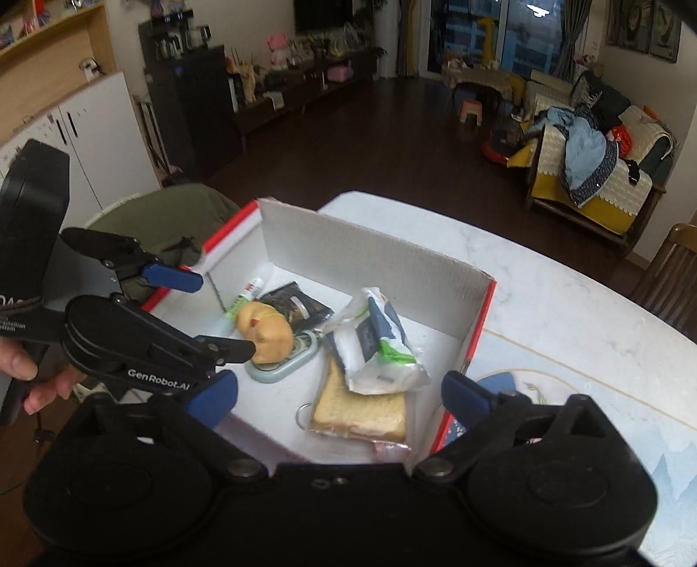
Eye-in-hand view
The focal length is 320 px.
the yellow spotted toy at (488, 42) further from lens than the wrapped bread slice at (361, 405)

yes

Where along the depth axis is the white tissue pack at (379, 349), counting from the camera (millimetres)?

262 millimetres

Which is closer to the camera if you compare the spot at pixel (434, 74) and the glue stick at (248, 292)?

the glue stick at (248, 292)

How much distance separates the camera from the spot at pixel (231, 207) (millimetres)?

651 millimetres

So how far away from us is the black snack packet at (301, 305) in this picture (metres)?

0.357 metres

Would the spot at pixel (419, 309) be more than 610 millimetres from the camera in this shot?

no

